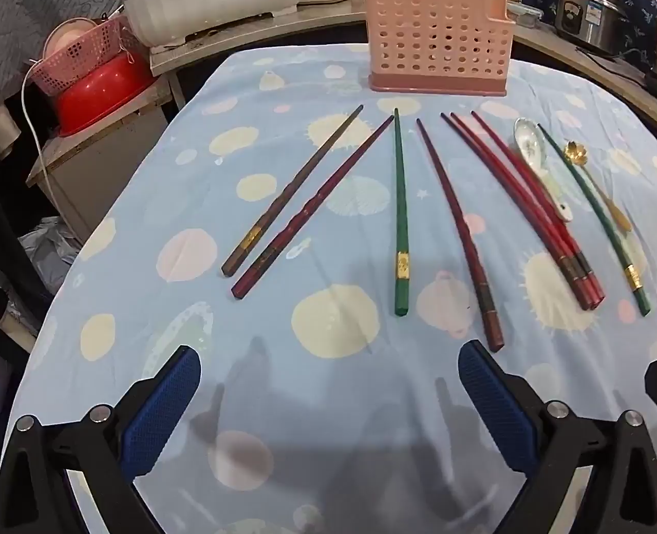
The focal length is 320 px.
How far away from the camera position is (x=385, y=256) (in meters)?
0.19

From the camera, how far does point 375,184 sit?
0.768ft

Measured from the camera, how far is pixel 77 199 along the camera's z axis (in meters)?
0.51

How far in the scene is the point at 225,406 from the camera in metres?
0.14

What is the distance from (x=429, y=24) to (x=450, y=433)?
382 millimetres

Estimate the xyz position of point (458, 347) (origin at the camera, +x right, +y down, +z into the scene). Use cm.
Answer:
(6.8, 4.3, 15.2)

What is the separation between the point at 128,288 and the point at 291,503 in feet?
0.56

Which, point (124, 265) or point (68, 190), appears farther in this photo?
point (68, 190)

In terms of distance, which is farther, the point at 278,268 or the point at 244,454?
the point at 278,268

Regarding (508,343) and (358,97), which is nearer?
(508,343)

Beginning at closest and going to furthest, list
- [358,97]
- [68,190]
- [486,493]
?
1. [486,493]
2. [358,97]
3. [68,190]

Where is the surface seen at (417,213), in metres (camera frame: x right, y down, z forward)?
(0.062, -0.037, 0.213)

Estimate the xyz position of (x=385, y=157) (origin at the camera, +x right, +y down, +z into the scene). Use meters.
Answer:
(0.048, -0.092, 0.254)

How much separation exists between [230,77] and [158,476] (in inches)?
18.75

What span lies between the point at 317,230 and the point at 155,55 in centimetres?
57.9

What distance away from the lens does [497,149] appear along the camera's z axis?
25.2 centimetres

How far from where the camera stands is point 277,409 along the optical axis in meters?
0.14

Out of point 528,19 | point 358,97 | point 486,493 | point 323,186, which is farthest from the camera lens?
point 528,19

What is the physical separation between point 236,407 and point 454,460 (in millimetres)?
106

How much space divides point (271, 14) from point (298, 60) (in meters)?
0.28

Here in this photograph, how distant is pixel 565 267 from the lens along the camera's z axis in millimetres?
168

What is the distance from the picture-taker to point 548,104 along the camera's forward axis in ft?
1.01

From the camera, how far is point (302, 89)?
0.35 meters
